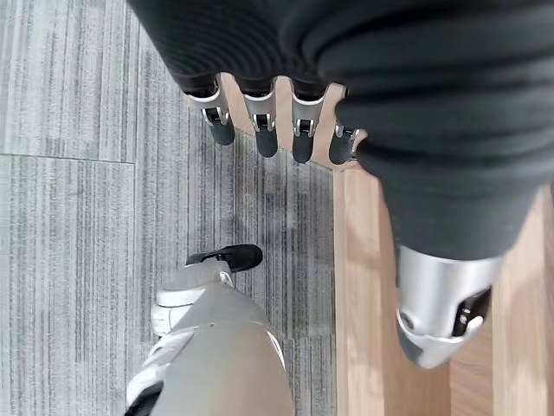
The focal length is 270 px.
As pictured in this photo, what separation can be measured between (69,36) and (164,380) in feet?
2.593

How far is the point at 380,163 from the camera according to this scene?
6.5 centimetres

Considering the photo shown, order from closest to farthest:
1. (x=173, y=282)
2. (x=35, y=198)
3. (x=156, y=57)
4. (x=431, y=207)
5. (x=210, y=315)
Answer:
(x=431, y=207) → (x=210, y=315) → (x=173, y=282) → (x=35, y=198) → (x=156, y=57)

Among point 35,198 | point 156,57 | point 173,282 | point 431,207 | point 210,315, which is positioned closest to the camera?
point 431,207

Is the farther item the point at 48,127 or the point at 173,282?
the point at 48,127

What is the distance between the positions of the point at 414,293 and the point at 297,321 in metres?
0.704

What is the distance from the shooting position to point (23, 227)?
56.3 centimetres

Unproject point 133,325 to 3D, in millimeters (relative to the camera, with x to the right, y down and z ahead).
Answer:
(-338, 232, 616)

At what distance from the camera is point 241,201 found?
0.700m

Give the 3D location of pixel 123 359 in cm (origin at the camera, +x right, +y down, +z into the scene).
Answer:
(-35.6, 30.4, 60.6)

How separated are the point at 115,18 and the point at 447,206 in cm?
85.4

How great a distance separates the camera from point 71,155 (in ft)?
1.952

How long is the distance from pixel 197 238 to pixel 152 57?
17.53 inches

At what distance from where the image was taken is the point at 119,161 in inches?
24.43

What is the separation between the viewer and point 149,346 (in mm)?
623

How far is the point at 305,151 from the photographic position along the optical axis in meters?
0.176

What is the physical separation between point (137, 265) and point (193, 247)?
128mm

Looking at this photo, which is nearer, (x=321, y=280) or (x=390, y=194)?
(x=390, y=194)

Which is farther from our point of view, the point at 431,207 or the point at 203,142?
the point at 203,142

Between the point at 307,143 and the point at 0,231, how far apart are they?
70.9cm

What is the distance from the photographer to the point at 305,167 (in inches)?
29.91

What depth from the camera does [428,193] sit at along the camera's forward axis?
61 mm

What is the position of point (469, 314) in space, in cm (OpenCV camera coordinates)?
(5.1, 2.5, 7.5)
